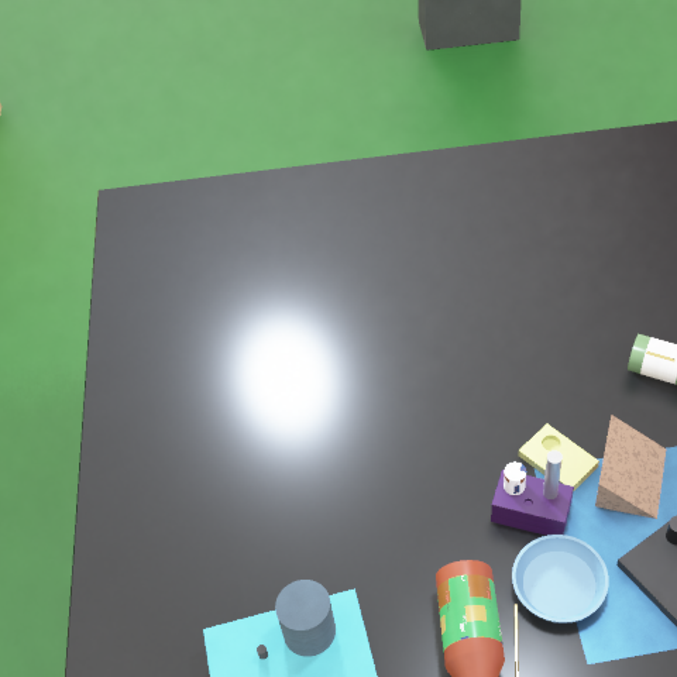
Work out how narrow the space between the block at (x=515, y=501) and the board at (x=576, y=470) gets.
0.010 m.
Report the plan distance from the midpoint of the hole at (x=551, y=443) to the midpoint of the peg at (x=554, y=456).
0.077 m.
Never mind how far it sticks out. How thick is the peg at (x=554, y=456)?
0.015 m.
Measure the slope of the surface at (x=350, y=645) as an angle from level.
0 deg.
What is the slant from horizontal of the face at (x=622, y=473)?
34 deg.
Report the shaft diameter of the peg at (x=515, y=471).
0.022 m.
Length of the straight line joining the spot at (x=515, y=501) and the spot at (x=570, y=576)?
0.090 m.
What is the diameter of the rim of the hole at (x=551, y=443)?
0.021 m.
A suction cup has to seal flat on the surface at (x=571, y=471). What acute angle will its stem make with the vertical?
0 deg.
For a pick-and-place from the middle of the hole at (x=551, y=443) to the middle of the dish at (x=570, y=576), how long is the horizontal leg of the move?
0.161 m.
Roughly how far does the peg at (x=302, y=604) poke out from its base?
0.055 m.
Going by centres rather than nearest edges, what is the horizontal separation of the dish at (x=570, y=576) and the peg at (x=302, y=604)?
0.244 m.
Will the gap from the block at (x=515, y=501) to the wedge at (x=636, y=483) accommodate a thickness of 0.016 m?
Yes.
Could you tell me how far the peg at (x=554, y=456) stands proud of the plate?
0.066 m.
